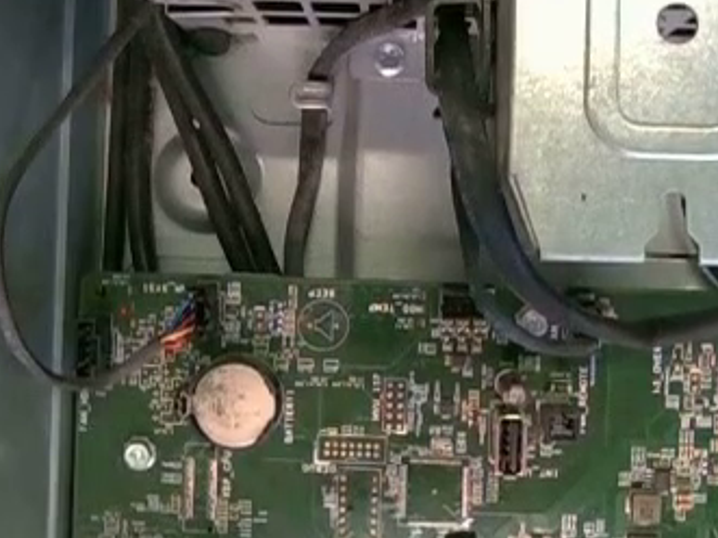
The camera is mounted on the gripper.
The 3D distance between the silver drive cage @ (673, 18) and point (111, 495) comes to seventeen centimetres.
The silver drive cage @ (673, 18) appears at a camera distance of thirteen centimetres.
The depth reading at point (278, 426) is twenty-one centimetres.
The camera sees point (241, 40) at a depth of twenty-three centimetres.
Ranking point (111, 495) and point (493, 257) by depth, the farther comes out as point (111, 495).
